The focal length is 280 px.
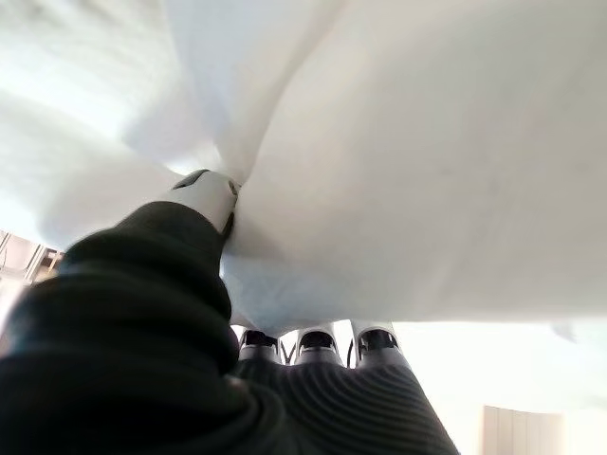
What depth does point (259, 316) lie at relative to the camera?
115mm
